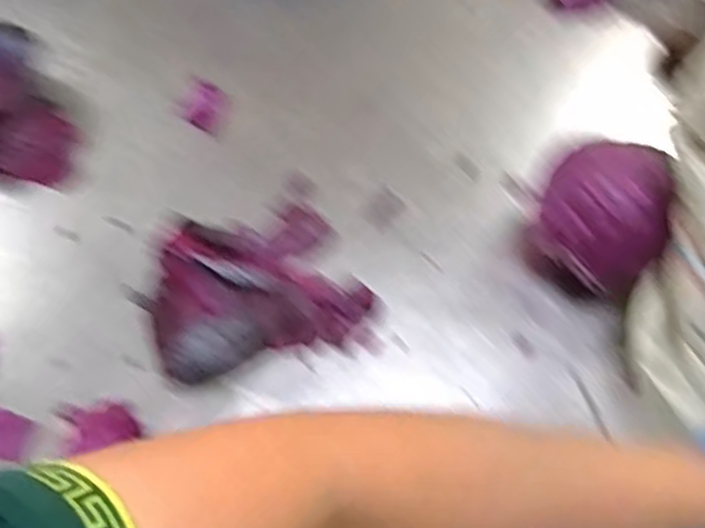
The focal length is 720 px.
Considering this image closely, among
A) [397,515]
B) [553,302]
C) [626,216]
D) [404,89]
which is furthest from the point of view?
[404,89]

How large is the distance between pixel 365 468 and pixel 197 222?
1.233ft

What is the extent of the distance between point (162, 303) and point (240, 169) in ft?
0.526

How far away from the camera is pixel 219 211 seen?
24.82 inches

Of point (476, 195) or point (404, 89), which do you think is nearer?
point (476, 195)

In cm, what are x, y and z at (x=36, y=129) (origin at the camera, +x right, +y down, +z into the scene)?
(-28.4, -12.1, 64.8)

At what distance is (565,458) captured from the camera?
0.328 metres

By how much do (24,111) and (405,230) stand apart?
0.352m

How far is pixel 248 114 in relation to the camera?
700 millimetres

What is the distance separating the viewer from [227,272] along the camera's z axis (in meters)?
0.576

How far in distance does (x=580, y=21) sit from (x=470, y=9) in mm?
115

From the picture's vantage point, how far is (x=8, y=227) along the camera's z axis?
60.8 cm

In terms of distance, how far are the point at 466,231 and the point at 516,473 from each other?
0.344 meters

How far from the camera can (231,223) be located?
0.623 m

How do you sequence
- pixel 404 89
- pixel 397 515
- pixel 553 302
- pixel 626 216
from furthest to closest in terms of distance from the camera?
pixel 404 89
pixel 553 302
pixel 626 216
pixel 397 515

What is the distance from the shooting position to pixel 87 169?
65.1 cm

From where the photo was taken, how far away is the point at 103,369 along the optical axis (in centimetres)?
57.4

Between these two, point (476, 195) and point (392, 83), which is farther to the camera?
point (392, 83)

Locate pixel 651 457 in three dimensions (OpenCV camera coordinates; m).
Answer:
(0.143, 0.093, 0.346)

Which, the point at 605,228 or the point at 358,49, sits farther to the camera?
the point at 358,49

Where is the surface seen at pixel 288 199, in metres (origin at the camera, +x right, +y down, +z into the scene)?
(-0.056, -0.057, 0.639)

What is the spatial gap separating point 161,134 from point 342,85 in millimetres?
186

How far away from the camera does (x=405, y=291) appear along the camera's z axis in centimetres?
62.0
